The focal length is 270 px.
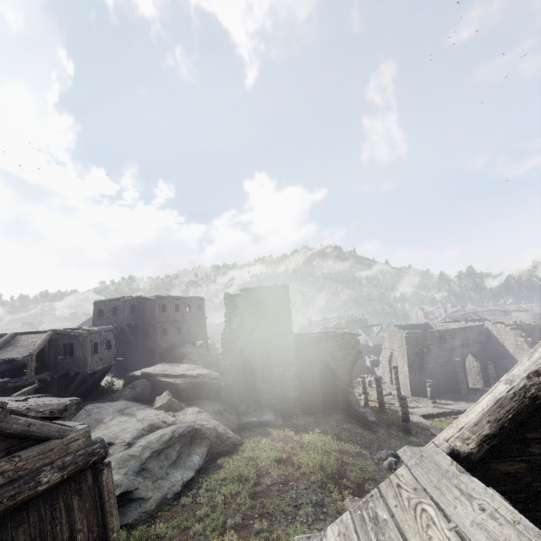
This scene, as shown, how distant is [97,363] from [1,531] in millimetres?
19590

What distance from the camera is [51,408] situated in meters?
9.67

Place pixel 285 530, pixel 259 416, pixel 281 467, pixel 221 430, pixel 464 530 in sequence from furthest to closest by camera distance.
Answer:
pixel 259 416 → pixel 221 430 → pixel 281 467 → pixel 285 530 → pixel 464 530

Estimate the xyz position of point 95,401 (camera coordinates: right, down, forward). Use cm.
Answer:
(-1374, 1030, 2119)

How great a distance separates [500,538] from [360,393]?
32.4 metres

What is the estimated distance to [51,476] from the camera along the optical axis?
17.0ft

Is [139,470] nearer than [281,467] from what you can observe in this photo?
Yes

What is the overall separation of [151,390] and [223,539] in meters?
14.5

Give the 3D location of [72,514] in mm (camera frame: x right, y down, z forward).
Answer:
(-3959, 4871, 5402)

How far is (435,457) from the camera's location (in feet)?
10.4

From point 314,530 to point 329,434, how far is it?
8.50m

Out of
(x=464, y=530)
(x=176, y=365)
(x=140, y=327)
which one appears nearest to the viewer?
(x=464, y=530)

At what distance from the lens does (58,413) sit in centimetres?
620

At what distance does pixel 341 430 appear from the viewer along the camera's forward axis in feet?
59.4

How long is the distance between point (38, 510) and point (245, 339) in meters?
17.5

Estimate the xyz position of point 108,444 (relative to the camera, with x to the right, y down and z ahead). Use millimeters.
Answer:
(-7747, 8313, 12945)

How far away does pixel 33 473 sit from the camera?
196 inches

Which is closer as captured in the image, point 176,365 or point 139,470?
point 139,470

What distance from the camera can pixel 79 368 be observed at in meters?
20.0

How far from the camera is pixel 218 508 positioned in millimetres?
9805

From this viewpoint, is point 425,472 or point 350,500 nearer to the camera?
point 425,472

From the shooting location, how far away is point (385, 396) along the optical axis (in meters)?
30.0

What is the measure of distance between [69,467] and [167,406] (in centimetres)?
1354
